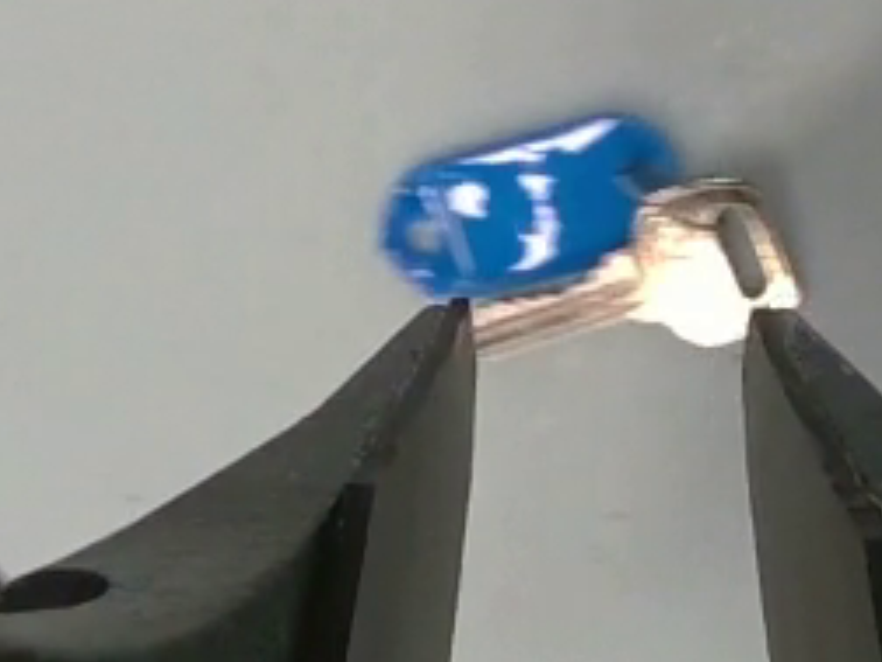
Question: what depth is the blue key at
(in m)
Answer: 0.206 metres.

Question: In this image, is the blue key narrower than 0.04 metres?
Answer: Yes.

Question: What is the maximum extent of the blue key in m?
Answer: 0.048 metres.

